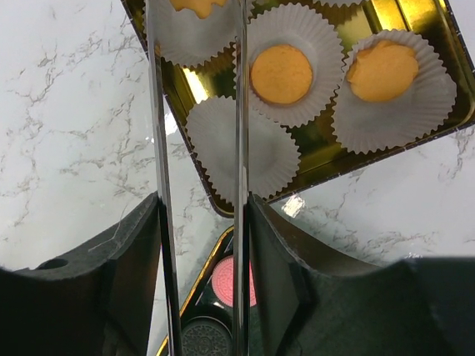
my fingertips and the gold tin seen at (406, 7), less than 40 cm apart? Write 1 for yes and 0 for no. 1
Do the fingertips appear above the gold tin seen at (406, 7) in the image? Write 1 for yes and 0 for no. 0
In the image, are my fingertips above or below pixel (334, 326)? above
